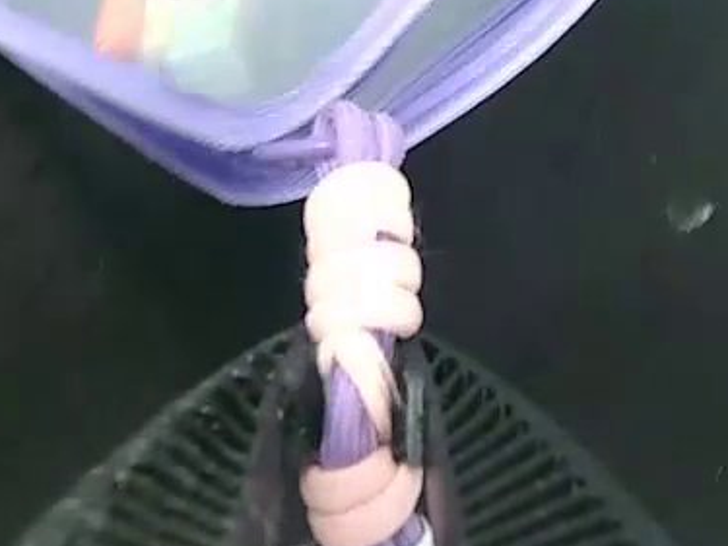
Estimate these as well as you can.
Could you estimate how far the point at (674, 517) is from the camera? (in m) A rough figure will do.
0.36 metres
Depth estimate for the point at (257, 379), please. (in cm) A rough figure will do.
12 centimetres
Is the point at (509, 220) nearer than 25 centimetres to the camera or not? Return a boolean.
false
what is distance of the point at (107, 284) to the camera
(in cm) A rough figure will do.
32 centimetres
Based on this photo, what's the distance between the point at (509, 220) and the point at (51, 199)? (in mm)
172 millimetres
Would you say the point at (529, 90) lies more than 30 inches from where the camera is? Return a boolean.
false
